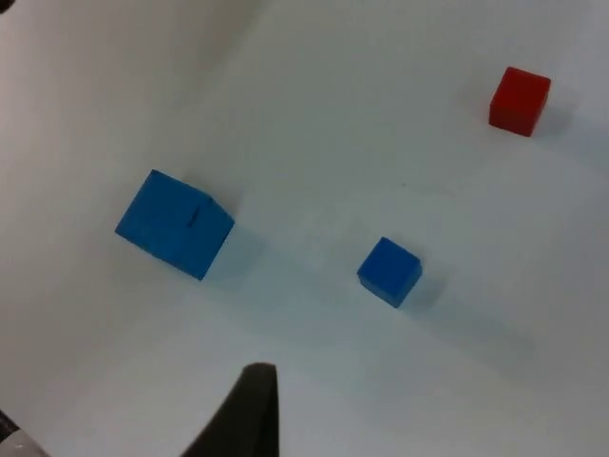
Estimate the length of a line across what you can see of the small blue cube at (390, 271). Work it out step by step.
True size ≈ 3.5 cm
Endpoints: (368, 256), (412, 287)
Size in pixels = √((412 − 368)² + (287 − 256)²) = 54 px
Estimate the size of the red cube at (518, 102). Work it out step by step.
True size ≈ 3.9 cm
Endpoints: (509, 130), (528, 72)
Size in pixels = √((528 − 509)² + (130 − 72)²) = 61 px
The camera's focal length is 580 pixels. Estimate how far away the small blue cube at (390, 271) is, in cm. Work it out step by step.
Depth = focal length × true size / size in pixels = 580 × 3.5 / 54 = 37.6 cm
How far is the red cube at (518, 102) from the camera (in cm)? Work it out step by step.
Depth = focal length × true size / size in pixels = 580 × 3.9 / 61 = 37.1 cm
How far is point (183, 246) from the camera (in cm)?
36.9
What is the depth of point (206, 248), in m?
0.396
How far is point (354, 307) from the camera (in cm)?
38.1
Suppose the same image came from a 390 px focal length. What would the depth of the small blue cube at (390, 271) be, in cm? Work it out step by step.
Depth = focal length × true size / size in pixels = 390 × 3.5 / 54 = 25.3 cm
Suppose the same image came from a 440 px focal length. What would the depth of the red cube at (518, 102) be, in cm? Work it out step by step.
Depth = focal length × true size / size in pixels = 440 × 3.9 / 61 = 28.1 cm
